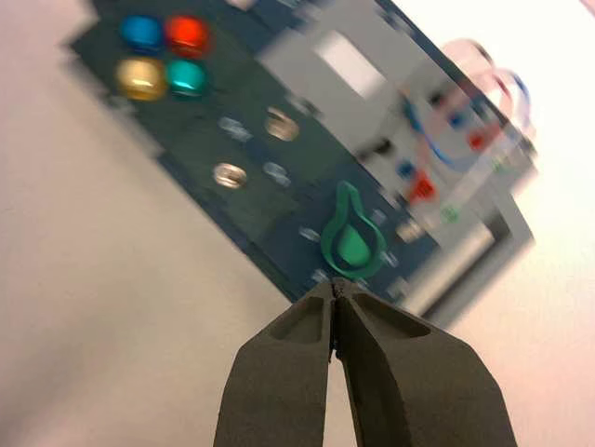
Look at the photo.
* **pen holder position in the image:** No pen holder in view
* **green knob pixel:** x=350, y=244
